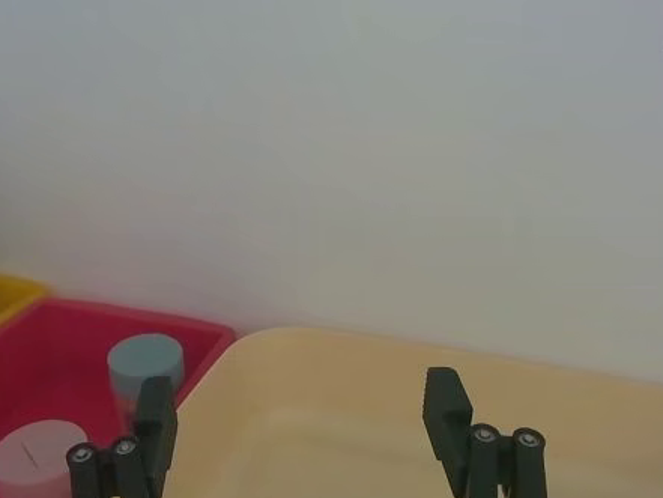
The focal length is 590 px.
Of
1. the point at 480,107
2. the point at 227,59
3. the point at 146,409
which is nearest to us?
the point at 146,409

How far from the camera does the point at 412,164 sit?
1.232ft

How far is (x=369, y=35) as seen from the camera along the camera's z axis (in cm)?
35.4

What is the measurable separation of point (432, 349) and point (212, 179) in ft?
0.636

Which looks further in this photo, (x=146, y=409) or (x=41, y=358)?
(x=41, y=358)

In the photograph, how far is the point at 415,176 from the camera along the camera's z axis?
0.378 m

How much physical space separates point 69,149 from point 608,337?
1.319 ft

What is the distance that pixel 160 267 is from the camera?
461mm

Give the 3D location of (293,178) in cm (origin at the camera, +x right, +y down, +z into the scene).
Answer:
(-2.6, -4.8, 40.2)

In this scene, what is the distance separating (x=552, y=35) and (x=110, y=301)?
37.7cm

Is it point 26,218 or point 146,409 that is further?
point 26,218

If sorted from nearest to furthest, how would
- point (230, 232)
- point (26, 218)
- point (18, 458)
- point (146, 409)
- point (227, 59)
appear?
point (146, 409)
point (18, 458)
point (227, 59)
point (230, 232)
point (26, 218)

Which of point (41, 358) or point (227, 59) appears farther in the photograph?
point (41, 358)

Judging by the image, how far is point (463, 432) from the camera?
0.513 feet

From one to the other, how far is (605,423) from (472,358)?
0.090m

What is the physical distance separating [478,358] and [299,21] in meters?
0.243

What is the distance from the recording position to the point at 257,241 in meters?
0.428

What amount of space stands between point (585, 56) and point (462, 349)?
194mm

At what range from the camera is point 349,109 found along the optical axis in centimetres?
37.4

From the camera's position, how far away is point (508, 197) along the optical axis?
0.367 metres

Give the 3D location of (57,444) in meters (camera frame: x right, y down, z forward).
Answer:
(-0.144, 0.103, 0.295)

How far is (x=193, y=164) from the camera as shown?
1.377ft

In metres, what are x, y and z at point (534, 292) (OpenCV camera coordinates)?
(0.128, 0.028, 0.385)
